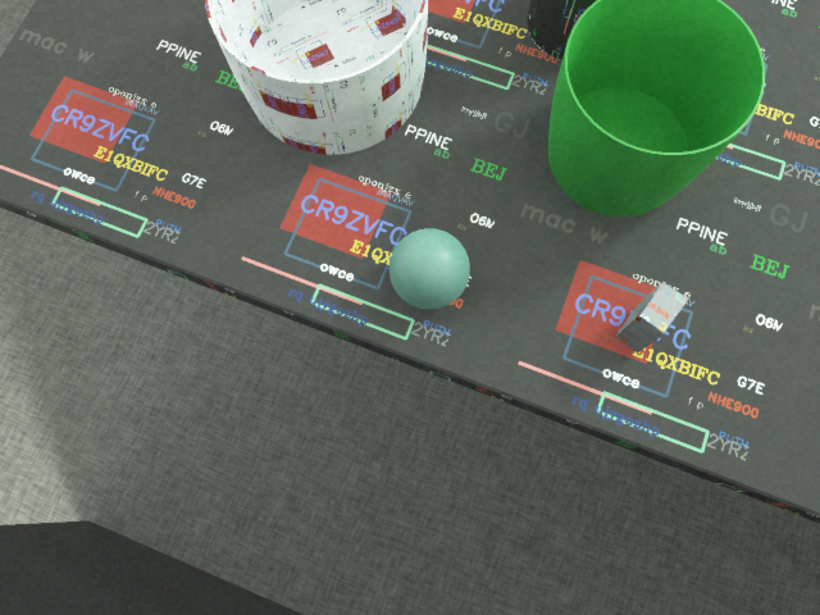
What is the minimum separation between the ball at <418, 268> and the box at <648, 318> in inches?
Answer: 4
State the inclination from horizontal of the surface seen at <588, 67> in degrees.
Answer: 85
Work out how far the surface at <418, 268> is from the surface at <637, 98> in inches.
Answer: 9
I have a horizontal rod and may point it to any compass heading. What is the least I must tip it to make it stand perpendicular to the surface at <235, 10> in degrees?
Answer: 1
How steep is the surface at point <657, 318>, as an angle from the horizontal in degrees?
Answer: 1
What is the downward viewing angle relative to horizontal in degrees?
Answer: 75
